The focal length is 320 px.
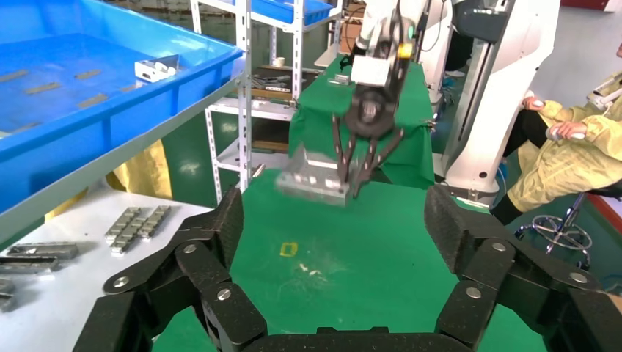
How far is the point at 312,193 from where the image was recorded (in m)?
0.67

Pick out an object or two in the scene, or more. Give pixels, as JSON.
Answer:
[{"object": "bracket", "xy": [308, 176]}]

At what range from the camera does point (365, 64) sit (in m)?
0.41

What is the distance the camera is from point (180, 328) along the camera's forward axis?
1.324ft

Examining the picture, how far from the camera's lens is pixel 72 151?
0.27 meters
